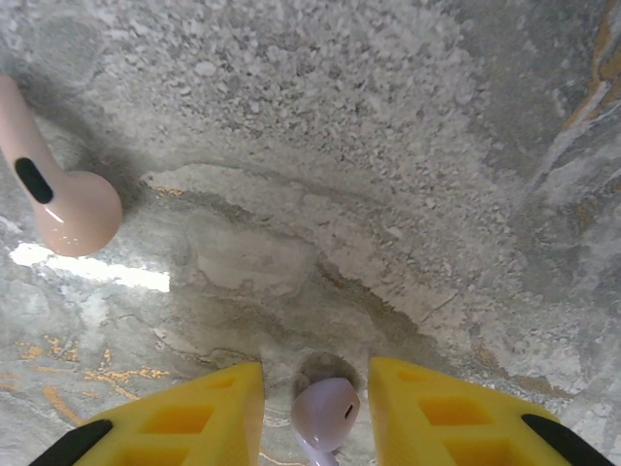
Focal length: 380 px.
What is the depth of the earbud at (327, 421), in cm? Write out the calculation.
True size ~ 1.5 cm
Edge pixels: (292, 408), (349, 430)
Apparent size = sqrt((349 - 292)**2 + (430 - 408)**2) = 61 px
Distance from the camera = focal length * true size / apparent size = 380 * 1.5 / 61 = 9.3 cm
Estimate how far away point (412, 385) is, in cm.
7.4
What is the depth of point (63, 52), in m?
0.065
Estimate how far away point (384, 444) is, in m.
0.078
